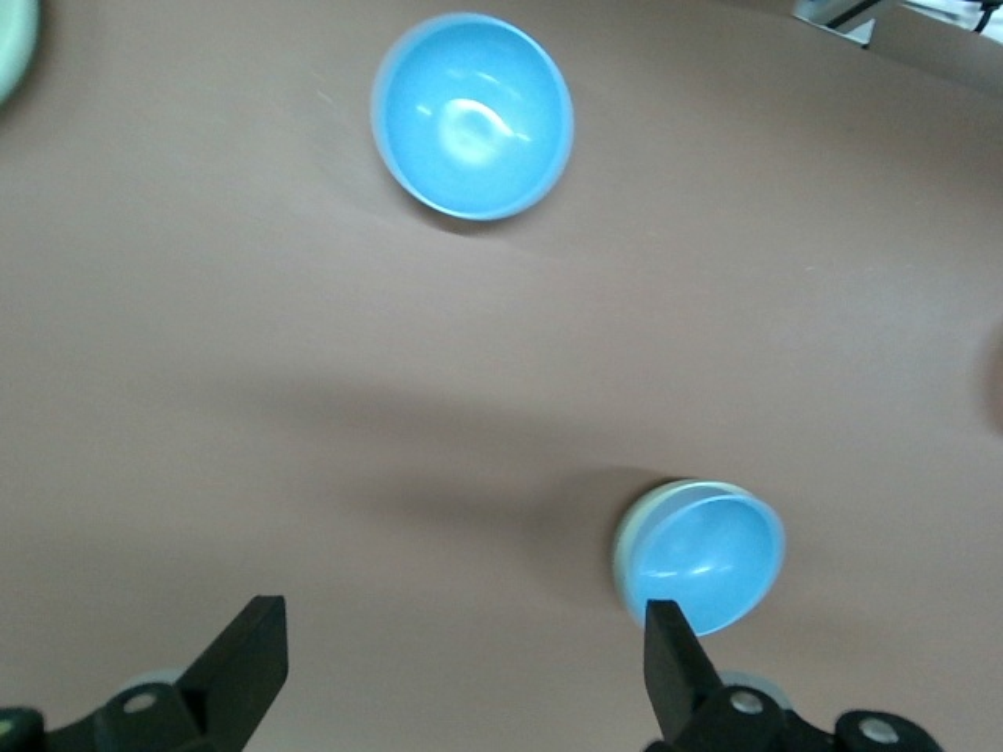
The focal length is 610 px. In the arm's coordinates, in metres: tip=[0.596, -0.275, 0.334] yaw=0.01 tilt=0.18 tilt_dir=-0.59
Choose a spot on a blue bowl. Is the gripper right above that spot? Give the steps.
Blue bowl: pixel (472, 101)
Spot straight below the gripper: (430, 382)
Offset right in the picture ≈ 0.041 m
Offset up in the picture ≈ 0.215 m
Picture right, in the arm's axes = (cos(yaw), sin(yaw)) = (cos(0.01), sin(0.01)) = (1.000, 0.010)
Picture up, in the arm's axes = (-sin(yaw), cos(yaw)) = (-0.010, 1.000)
Move = offset right * picture right + offset up * picture up = 0.041 * (1.000, 0.010) + 0.215 * (-0.010, 1.000) = (0.039, 0.215) m
Target = tip + move = (0.596, -0.275) + (0.039, 0.215) = (0.635, -0.060) m
Distance to move = sqrt(0.039^2 + 0.215^2) = 0.219 m
Lined up (within 0.02 m)? 0.219 >= 0.02, so no
